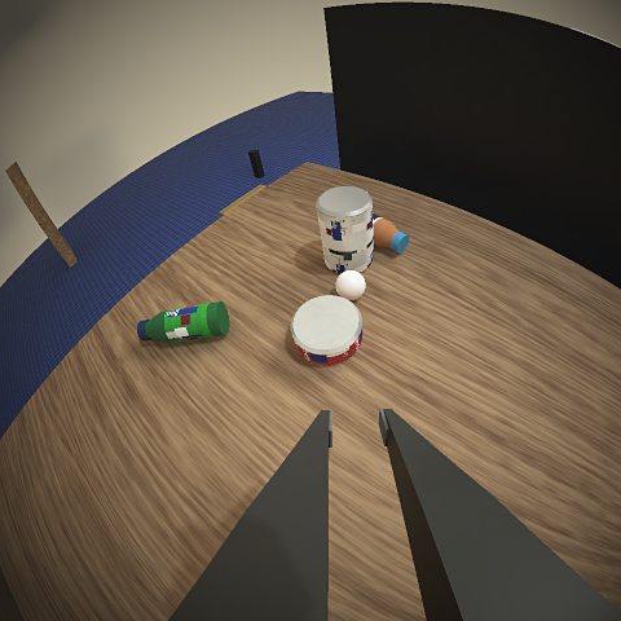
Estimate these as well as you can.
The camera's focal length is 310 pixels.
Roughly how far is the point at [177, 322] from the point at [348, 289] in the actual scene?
roughly 22.8 centimeters

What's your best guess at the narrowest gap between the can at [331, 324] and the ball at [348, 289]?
roughly 1.1 centimeters

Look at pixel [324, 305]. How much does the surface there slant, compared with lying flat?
roughly 0°

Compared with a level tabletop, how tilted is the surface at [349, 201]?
roughly 0°

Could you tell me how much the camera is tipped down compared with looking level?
roughly 52°

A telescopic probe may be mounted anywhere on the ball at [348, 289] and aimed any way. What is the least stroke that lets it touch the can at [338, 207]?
roughly 1.5 centimeters

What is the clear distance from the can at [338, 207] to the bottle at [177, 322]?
roughly 15.8 centimeters

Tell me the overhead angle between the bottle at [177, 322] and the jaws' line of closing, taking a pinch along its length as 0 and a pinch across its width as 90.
roughly 6°

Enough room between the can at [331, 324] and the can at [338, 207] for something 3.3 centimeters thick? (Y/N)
Y

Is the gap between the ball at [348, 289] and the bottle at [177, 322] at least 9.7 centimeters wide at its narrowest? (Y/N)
Y

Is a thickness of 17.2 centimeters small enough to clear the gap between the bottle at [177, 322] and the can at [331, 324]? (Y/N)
N

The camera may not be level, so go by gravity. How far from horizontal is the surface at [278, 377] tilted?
roughly 0°

